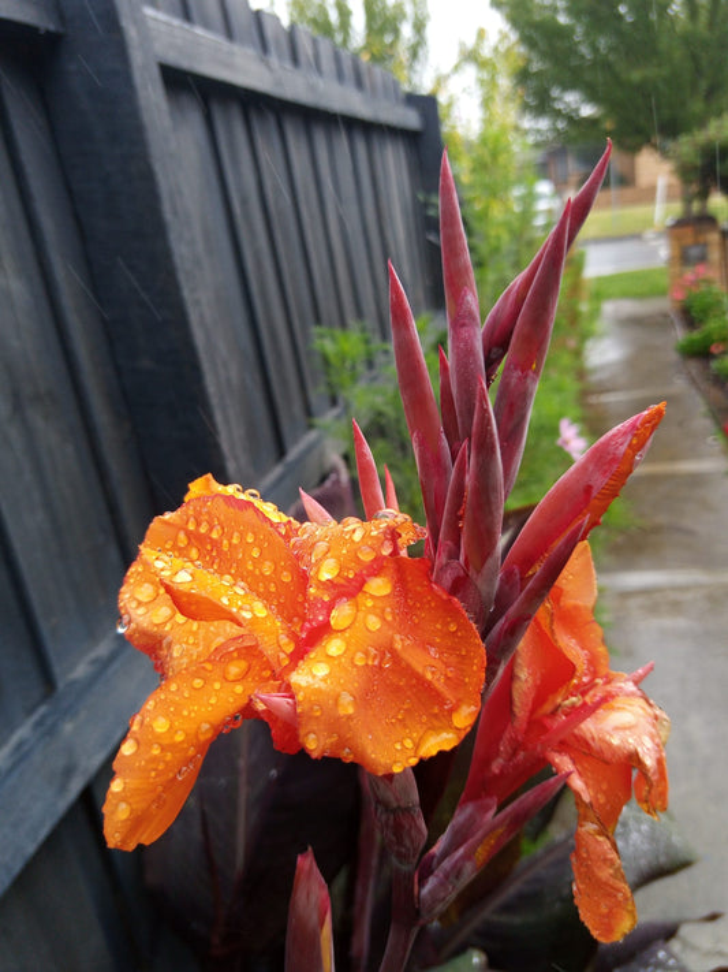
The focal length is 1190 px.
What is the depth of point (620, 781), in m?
0.363
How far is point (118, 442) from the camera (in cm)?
49.9
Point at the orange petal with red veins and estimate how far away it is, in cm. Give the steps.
Pixel: (391, 673)
Opposite edges: (342, 758), (437, 588)
Apparent size = √((437 − 342)² + (758 − 588)²) = 195 px
Actual size ≈ 5.6 cm
Depth = focal length × actual size ÷ apparent size = 1190 × 5.6 ÷ 195 = 34.2 cm
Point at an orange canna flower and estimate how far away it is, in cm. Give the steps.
Pixel: (592, 738)
Opposite edges: (575, 550), (622, 935)
Apparent size = √((622 − 575)² + (935 − 550)²) = 388 px
Actual size ≈ 11.8 cm
Depth = focal length × actual size ÷ apparent size = 1190 × 11.8 ÷ 388 = 36.2 cm
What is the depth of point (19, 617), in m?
0.453
